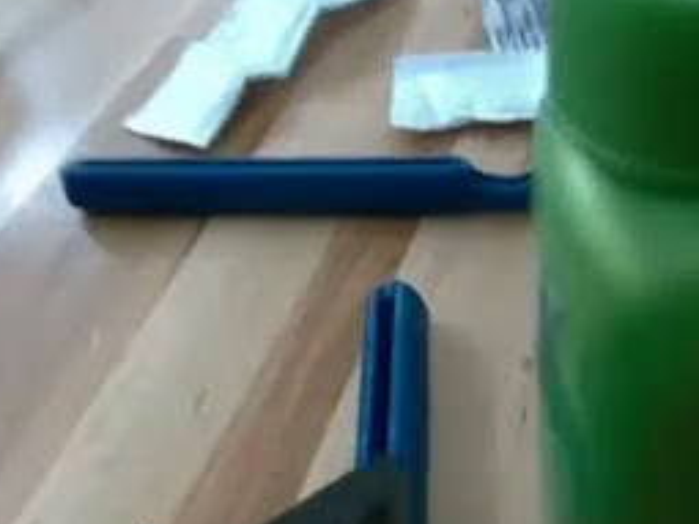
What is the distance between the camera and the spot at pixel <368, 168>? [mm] About 187mm.
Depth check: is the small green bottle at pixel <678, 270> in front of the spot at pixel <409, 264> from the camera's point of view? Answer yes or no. Yes.
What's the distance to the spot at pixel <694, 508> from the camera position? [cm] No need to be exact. About 8cm.
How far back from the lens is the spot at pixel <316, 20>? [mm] About 249mm.
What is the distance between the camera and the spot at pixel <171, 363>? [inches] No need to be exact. About 7in.
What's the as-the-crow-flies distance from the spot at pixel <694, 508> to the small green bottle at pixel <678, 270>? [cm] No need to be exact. About 3cm.
